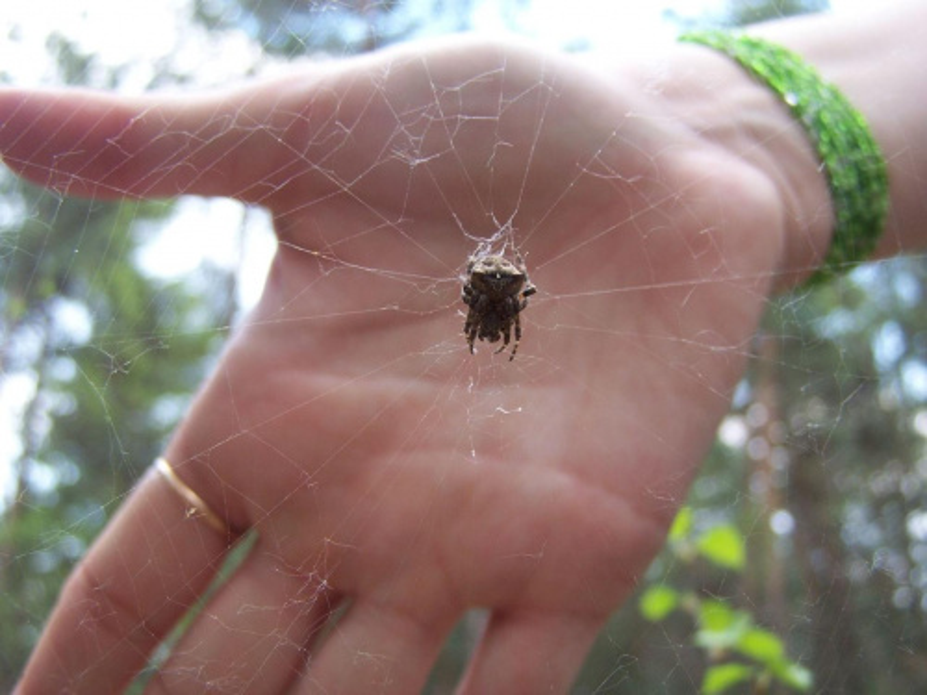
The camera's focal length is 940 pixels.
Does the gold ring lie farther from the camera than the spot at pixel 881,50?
no

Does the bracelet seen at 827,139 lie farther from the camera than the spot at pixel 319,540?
yes

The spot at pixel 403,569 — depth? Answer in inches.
7.0

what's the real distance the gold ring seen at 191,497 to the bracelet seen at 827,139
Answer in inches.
6.0

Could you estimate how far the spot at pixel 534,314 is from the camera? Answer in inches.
7.8

